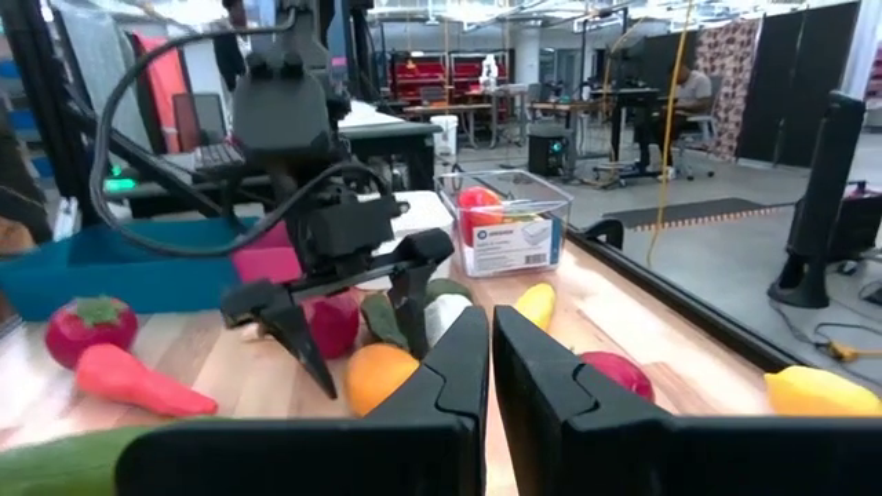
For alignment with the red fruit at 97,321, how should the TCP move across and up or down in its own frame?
Left by 33.1 centimetres / down by 14.9 centimetres.
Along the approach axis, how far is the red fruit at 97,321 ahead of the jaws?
Approximately 26.2 centimetres.
